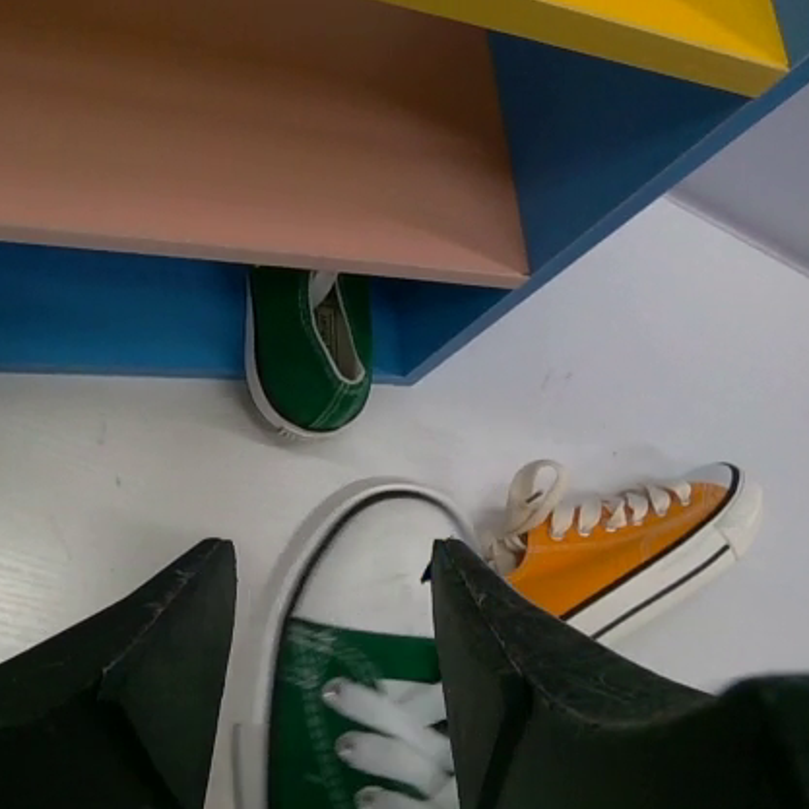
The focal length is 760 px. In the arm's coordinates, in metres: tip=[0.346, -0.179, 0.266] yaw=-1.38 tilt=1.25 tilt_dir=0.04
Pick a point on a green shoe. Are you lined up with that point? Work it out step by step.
Green shoe: at (307, 319)
Spot straight below the gripper: (141, 656)
Offset right in the picture ~ 0.052 m
Offset up in the picture ~ 0.154 m
Picture right, in the arm's axes = (cos(yaw), sin(yaw)) = (cos(-1.38), sin(-1.38)) = (0.190, -0.982)
Picture up, in the arm's axes = (-sin(yaw), cos(yaw)) = (0.982, 0.190)
Move = offset right * picture right + offset up * picture up = 0.052 * (0.190, -0.982) + 0.154 * (0.982, 0.190) = (0.161, -0.022) m
Goal = tip + move = (0.346, -0.179) + (0.161, -0.022) = (0.507, -0.201) m
Length of the move = sqrt(0.161**2 + (-0.022)**2) = 0.162 m
Lined up (within 0.02 m)? 0.162 >= 0.02, so no
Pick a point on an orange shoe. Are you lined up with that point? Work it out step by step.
Orange shoe: at (604, 561)
Spot straight below the gripper: (141, 656)
Offset right in the picture ~ 0.227 m
Offset up in the picture ~ 0.052 m
Picture right, in the arm's axes = (cos(yaw), sin(yaw)) = (cos(-1.38), sin(-1.38)) = (0.190, -0.982)
Picture up, in the arm's axes = (-sin(yaw), cos(yaw)) = (0.982, 0.190)
Move = offset right * picture right + offset up * picture up = 0.227 * (0.190, -0.982) + 0.052 * (0.982, 0.190) = (0.094, -0.213) m
Goal = tip + move = (0.346, -0.179) + (0.094, -0.213) = (0.440, -0.392) m
Length of the move = sqrt(0.094**2 + (-0.213)**2) = 0.233 m
Lined up (within 0.02 m)? 0.233 >= 0.02, so no
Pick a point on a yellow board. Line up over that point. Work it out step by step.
Yellow board: at (716, 41)
Spot straight below the gripper: (141, 656)
Offset right in the picture ~ 0.101 m
Offset up in the picture ~ 0.148 m
Picture right, in the arm's axes = (cos(yaw), sin(yaw)) = (cos(-1.38), sin(-1.38)) = (0.190, -0.982)
Picture up, in the arm's axes = (-sin(yaw), cos(yaw)) = (0.982, 0.190)
Move = offset right * picture right + offset up * picture up = 0.101 * (0.190, -0.982) + 0.148 * (0.982, 0.190) = (0.165, -0.071) m
Goal = tip + move = (0.346, -0.179) + (0.165, -0.071) = (0.511, -0.250) m
Length of the move = sqrt(0.165**2 + (-0.071)**2) = 0.180 m
Lined up before the move (within 0.02 m)? 0.180 >= 0.02, so no
